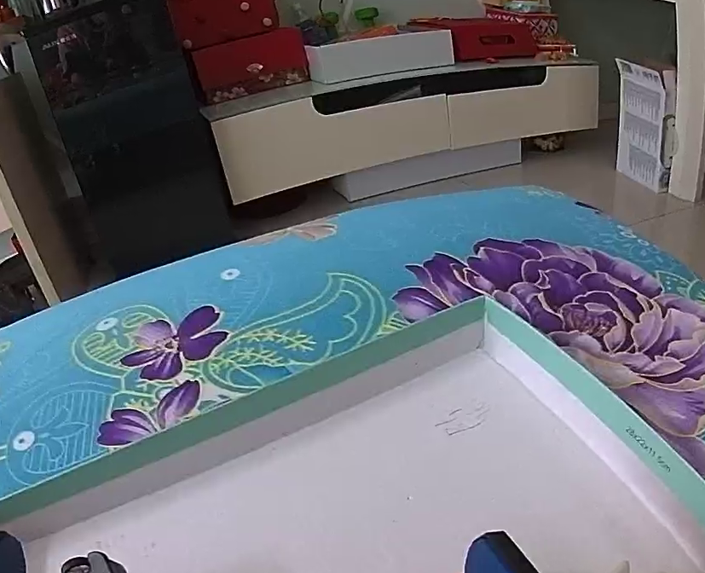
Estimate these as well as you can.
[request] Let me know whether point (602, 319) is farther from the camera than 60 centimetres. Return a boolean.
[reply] False
